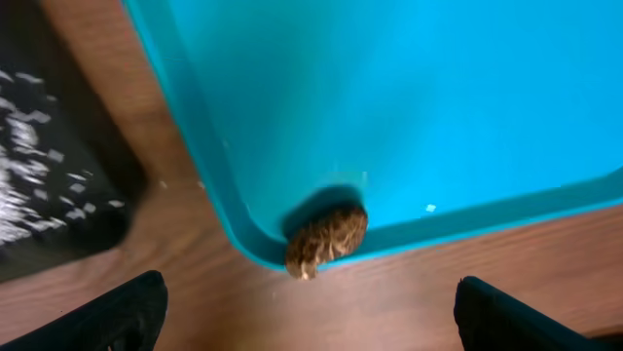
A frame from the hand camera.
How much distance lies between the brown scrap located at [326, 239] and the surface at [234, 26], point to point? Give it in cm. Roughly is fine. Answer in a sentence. The surface at [234, 26] lies at a distance from the brown scrap located at [326, 239] of about 13 cm.
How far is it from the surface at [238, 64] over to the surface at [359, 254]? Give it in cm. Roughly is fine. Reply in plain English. Straight-line distance, the surface at [238, 64] to the surface at [359, 254]: 15 cm.
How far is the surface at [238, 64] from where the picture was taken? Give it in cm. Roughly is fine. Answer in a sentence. The camera sees the surface at [238, 64] at a depth of 18 cm.
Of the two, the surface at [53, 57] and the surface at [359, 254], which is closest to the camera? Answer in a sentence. For the surface at [53, 57] versus the surface at [359, 254], closer to the camera is the surface at [53, 57].
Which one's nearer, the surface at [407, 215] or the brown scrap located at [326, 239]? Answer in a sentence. Measured from the camera, the closer of the surface at [407, 215] and the brown scrap located at [326, 239] is the brown scrap located at [326, 239].
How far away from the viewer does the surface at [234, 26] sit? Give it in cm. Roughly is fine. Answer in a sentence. Seen from the camera, the surface at [234, 26] lies at a depth of 17 cm.
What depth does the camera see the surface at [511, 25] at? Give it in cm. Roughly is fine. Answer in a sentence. The surface at [511, 25] is at a depth of 17 cm.
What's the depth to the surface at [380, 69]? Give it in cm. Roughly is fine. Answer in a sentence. The surface at [380, 69] sits 18 cm from the camera.
